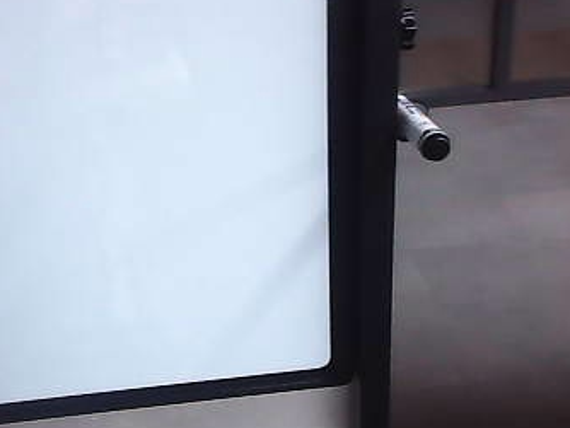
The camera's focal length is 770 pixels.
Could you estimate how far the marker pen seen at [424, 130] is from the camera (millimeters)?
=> 451
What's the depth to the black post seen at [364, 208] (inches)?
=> 19
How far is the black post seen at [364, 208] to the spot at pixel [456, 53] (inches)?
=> 103
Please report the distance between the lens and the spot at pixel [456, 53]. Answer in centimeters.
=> 295
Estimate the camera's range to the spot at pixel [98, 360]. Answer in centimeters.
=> 50
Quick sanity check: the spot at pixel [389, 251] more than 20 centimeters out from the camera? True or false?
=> True.
